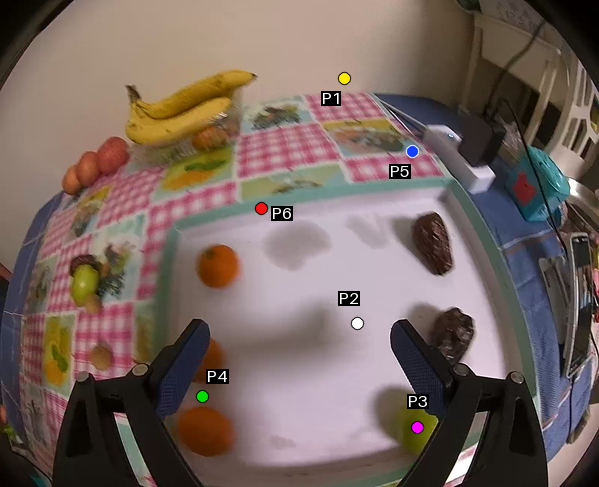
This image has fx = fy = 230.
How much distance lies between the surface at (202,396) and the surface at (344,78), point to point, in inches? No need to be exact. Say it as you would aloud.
twenty-one inches
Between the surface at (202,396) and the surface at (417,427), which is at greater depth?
the surface at (202,396)
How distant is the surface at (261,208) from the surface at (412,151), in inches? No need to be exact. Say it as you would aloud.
eight inches
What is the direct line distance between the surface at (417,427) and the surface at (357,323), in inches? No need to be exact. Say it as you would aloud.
four inches
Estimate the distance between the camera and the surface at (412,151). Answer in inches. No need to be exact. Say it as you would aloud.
ten inches
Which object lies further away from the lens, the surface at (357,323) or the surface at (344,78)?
the surface at (344,78)
